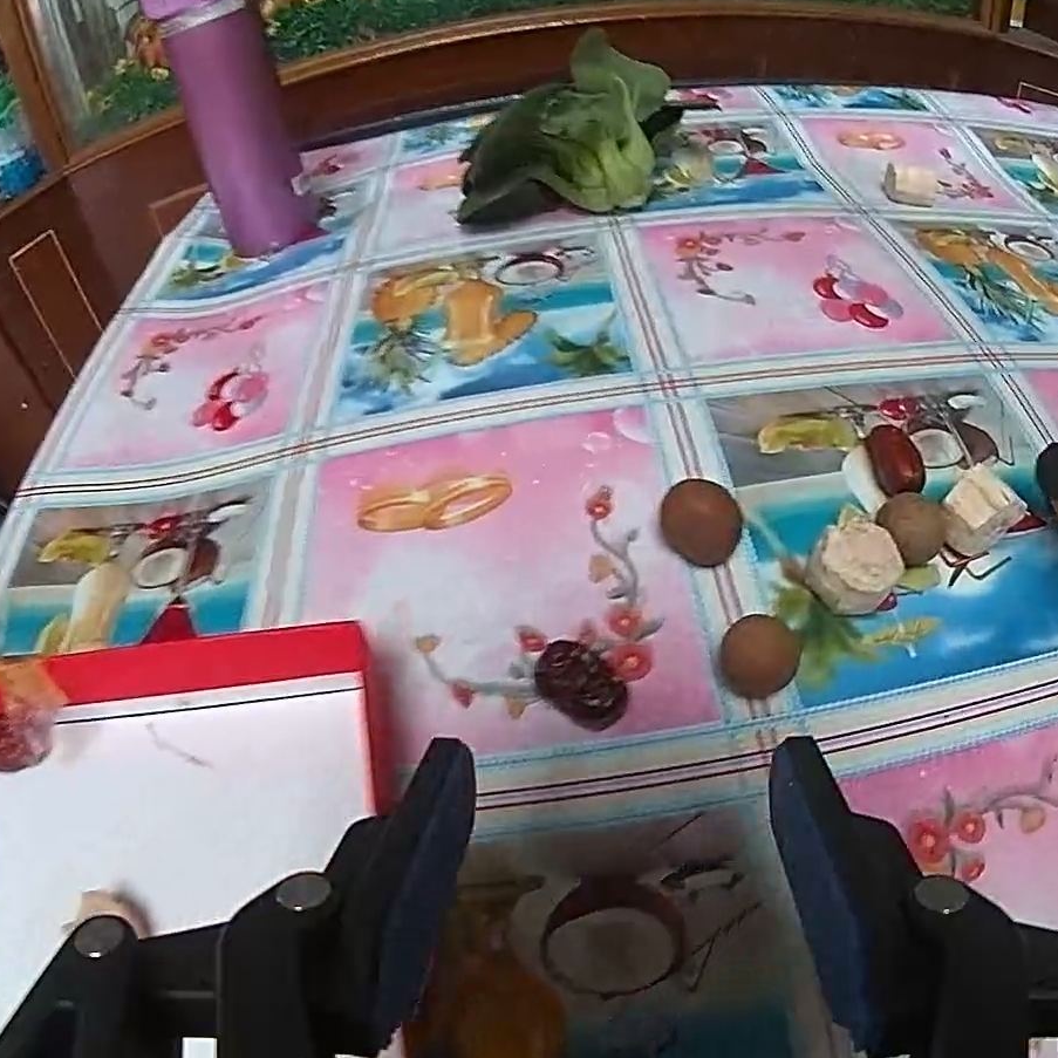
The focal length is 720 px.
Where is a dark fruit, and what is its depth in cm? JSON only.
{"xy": [577, 683], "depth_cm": 18.0}
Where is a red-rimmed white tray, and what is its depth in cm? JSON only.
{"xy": [205, 768], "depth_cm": 17.7}
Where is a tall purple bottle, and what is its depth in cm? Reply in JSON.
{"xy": [218, 80], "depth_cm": 28.8}
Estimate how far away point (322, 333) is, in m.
0.312
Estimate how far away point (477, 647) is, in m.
0.206
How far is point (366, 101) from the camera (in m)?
0.944
